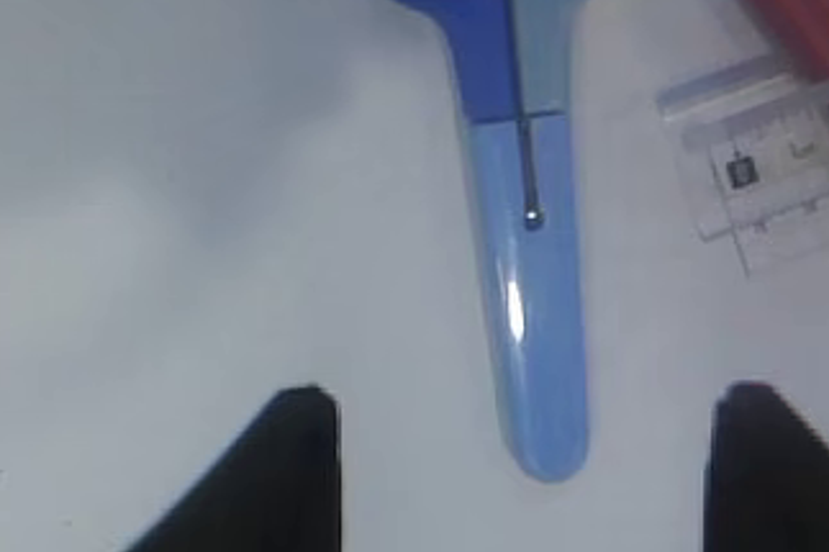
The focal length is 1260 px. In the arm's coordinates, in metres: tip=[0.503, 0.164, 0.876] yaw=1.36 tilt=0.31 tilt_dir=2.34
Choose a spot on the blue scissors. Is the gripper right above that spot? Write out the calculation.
Blue scissors: pixel (522, 119)
Where the gripper would land: (414, 246)
Gap right in the image ≈ 0.018 m
Gap up in the image ≈ 0.023 m
Image right, in the arm's axes = (cos(yaw), sin(yaw)) = (cos(1.36), sin(1.36)) = (0.209, 0.978)
Image up, in the arm's axes = (-sin(yaw), cos(yaw)) = (-0.978, 0.209)
Move = gap right × image right + gap up × image up = 0.018 × (0.209, 0.978) + 0.023 × (-0.978, 0.209) = (-0.019, 0.022) m
Goal = tip + move = (0.503, 0.164) + (-0.019, 0.022) = (0.484, 0.186) m
Distance to move = √((-0.019)² + 0.022²) = 0.029 m
Lined up (within 0.02 m)? 0.029 ≥ 0.02, so no
